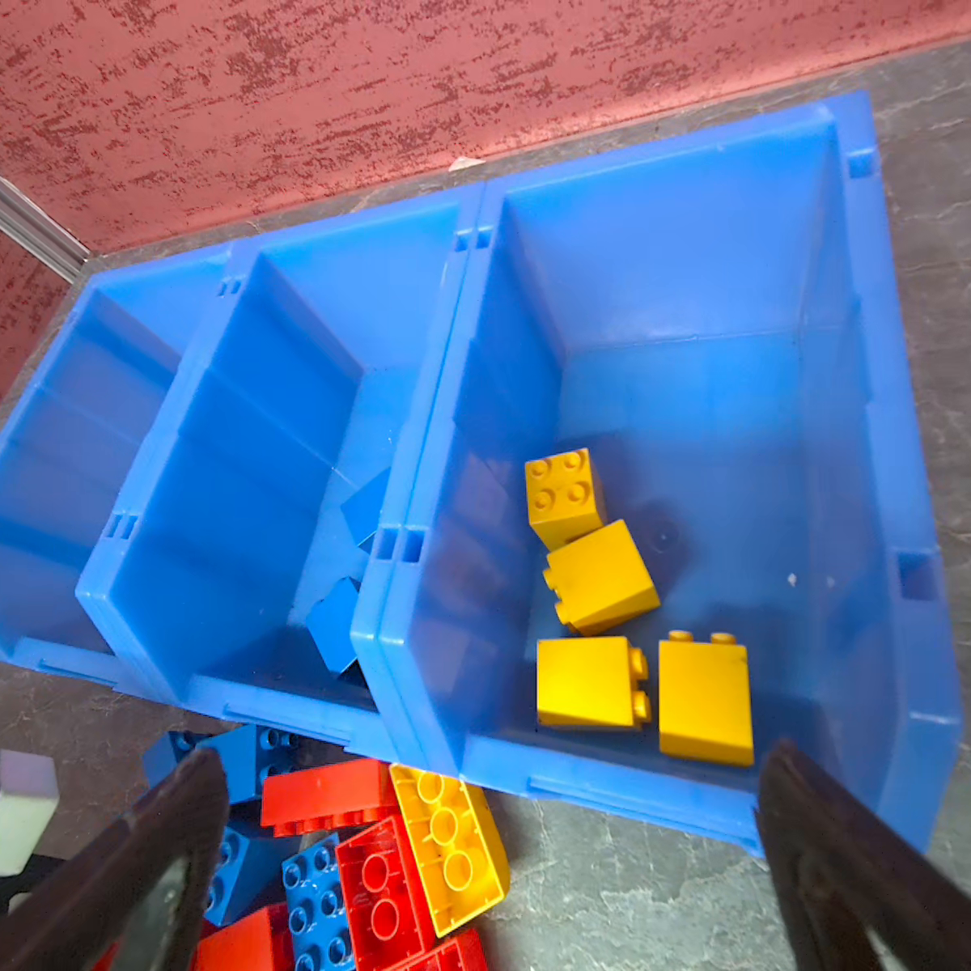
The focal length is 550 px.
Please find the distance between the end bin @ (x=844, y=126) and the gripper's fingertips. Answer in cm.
23.6

